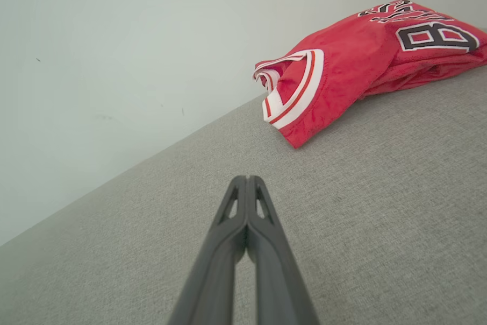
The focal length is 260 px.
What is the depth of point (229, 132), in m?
0.375
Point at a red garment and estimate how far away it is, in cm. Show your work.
Position in the image: (399, 47)
Edge pixels: (262, 108), (460, 22)
Span in pixels = √((460 - 262)² + (108 - 22)²) = 216 px
Actual span ≈ 19.5 cm
Distance = focal length · actual span / span in pixels = 260 · 19.5 / 216 = 23.5 cm
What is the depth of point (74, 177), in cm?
66.0
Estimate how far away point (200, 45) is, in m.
0.556
